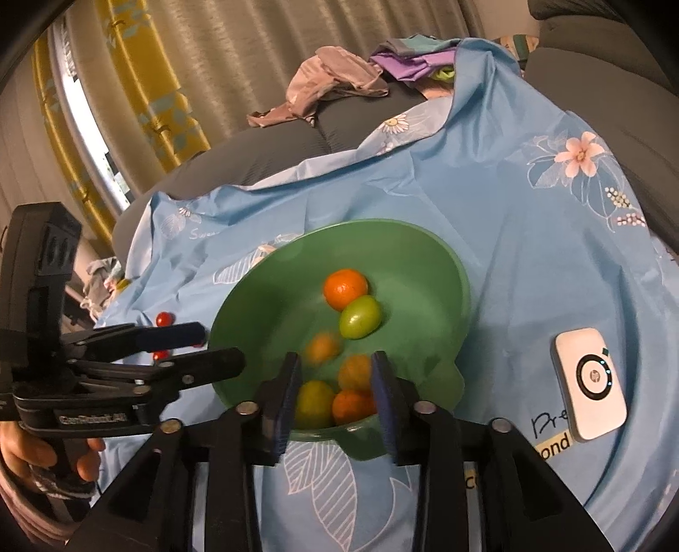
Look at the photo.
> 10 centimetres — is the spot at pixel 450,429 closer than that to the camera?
Yes
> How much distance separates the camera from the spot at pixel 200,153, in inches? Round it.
I'd estimate 25 inches.
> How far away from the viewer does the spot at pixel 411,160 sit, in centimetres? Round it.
That's 44 centimetres.
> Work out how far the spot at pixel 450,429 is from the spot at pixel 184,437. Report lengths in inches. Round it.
It's about 3 inches.
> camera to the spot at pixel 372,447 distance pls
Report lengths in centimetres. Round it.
Estimated at 11 centimetres.
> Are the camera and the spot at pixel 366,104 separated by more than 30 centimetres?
Yes
